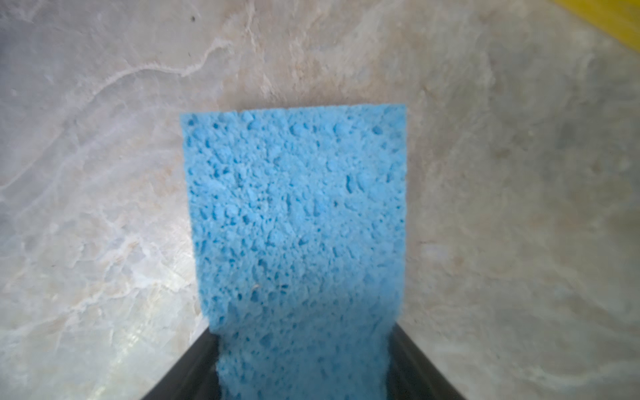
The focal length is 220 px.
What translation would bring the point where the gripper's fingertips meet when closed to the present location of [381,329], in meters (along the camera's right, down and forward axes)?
(0.029, -0.007, -0.015)

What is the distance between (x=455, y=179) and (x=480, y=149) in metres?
0.017

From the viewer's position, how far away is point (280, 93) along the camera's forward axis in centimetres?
10.4

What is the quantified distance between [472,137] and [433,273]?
62mm

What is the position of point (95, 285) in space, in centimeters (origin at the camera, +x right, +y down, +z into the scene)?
(-10.6, 4.1, 11.5)

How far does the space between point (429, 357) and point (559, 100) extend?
4.99 inches

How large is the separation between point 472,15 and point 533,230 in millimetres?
96

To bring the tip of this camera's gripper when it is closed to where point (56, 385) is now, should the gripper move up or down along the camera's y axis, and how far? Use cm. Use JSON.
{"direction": "down", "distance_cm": 4.3}

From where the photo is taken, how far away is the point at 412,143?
10.4 centimetres

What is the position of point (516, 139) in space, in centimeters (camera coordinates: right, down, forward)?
(9.8, -2.6, 10.2)

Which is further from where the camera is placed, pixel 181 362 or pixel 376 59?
pixel 376 59

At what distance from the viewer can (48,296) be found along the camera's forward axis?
0.116 metres

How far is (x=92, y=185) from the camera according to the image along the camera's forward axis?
0.364ft

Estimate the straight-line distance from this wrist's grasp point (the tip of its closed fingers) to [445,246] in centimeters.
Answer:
7.6

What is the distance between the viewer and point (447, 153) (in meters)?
0.104

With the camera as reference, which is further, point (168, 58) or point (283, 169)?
point (168, 58)

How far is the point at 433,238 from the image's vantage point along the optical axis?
107mm

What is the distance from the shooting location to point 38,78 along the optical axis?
0.354 feet

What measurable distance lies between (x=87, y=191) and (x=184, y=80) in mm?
71

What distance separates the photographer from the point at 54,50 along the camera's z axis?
107 millimetres

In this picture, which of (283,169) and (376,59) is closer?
(283,169)

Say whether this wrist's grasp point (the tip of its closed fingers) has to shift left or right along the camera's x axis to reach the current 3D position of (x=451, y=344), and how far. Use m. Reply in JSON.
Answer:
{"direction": "right", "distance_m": 0.075}

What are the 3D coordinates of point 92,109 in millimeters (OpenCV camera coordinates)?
(-102, -41, 108)

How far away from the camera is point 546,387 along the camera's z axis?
0.361 ft

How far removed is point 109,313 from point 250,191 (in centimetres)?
10.7
